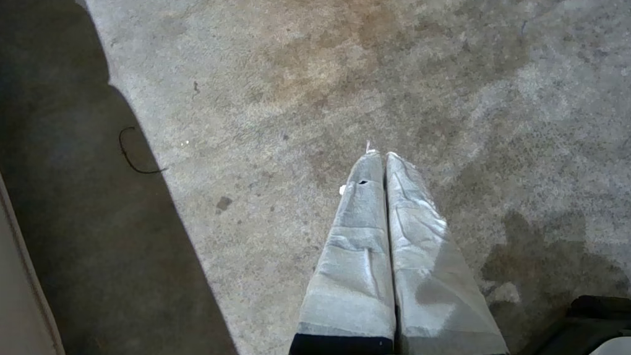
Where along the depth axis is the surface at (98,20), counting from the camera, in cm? 69.7 cm
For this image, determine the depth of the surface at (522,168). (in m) 0.597 m
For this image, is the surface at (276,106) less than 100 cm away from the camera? yes
